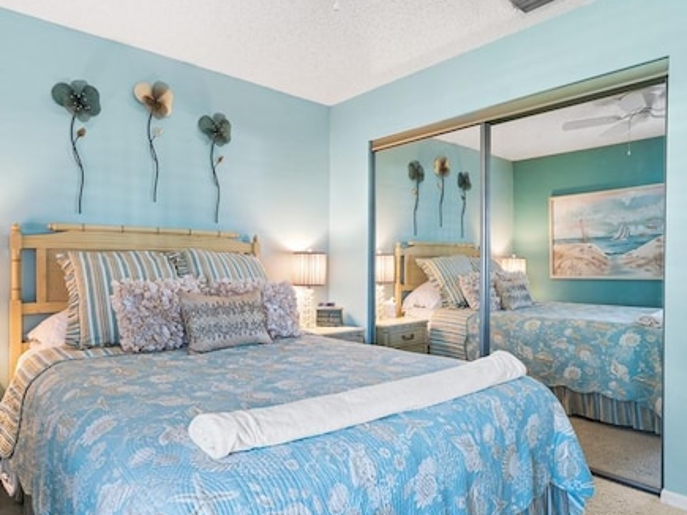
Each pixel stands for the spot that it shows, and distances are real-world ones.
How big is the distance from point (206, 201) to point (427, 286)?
171 cm

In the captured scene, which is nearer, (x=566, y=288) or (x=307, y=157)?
(x=566, y=288)

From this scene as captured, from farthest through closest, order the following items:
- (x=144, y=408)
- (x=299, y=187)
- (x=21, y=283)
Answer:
(x=299, y=187) > (x=21, y=283) > (x=144, y=408)

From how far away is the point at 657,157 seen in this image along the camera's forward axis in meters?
2.52

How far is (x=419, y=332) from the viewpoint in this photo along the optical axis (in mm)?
3506

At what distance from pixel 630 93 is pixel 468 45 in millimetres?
1003

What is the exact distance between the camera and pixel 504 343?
311cm

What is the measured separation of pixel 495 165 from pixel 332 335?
1.62 m

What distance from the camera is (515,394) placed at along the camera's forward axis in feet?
5.65

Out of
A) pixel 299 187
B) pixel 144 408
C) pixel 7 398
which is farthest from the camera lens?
pixel 299 187

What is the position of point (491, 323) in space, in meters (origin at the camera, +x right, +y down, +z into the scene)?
(0.95, 0.43, 3.16)

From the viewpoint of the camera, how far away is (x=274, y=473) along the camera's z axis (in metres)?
1.04

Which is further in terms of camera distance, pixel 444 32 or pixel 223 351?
pixel 444 32

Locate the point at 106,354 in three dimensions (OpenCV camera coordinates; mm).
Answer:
(-1118, 458, 2121)

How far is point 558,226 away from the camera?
2943 mm

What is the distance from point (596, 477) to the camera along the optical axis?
2.66 meters

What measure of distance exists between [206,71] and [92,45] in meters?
0.78

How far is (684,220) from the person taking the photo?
93.3 inches

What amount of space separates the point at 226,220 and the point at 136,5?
148cm

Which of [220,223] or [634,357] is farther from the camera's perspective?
[220,223]

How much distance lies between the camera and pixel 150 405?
1.41 metres

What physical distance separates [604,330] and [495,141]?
4.33 ft

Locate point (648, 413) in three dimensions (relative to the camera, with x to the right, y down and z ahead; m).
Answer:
(1.55, 0.80, 2.55)
